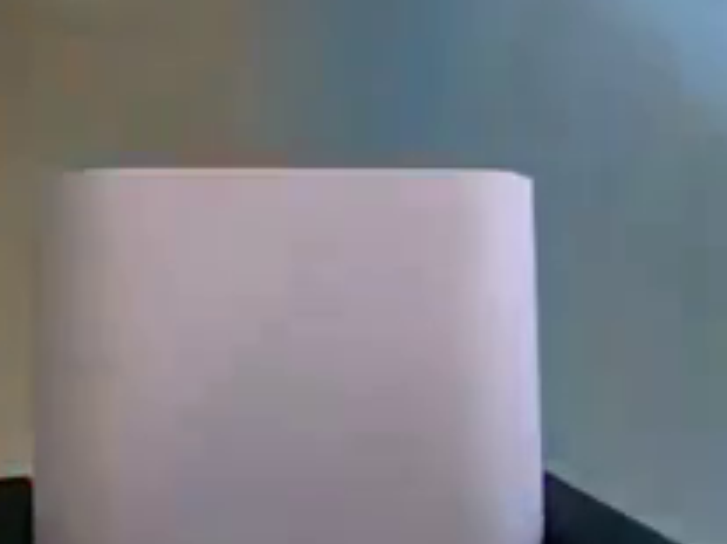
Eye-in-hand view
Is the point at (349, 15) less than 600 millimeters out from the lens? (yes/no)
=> Yes.
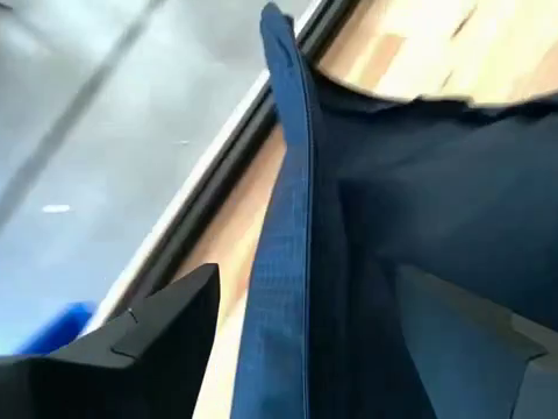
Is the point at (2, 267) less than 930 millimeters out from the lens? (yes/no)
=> No.
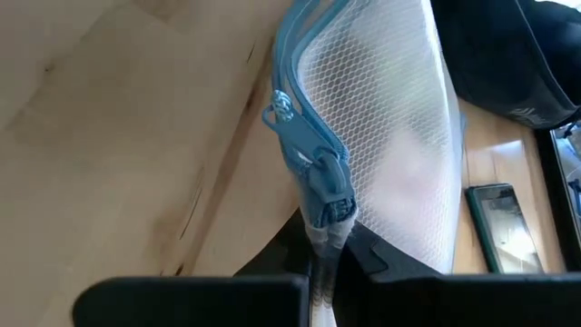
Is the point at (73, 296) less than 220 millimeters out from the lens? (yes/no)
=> Yes.
